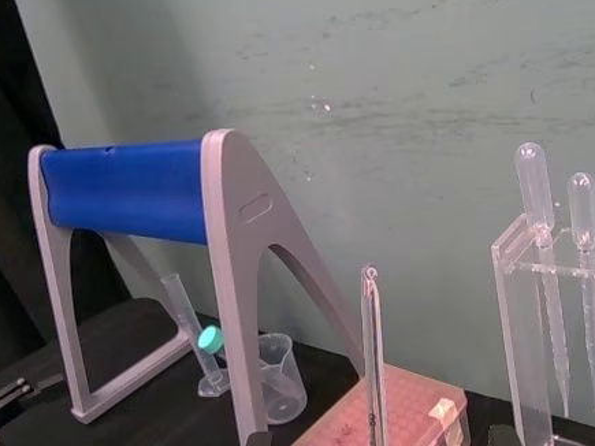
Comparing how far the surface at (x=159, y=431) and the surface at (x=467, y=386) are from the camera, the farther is the surface at (x=467, y=386).
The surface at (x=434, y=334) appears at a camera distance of 0.840 meters.
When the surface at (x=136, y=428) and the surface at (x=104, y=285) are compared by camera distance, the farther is the surface at (x=104, y=285).
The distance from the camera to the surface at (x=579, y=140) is 0.554 meters.
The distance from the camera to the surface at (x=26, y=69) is 1.106 meters.
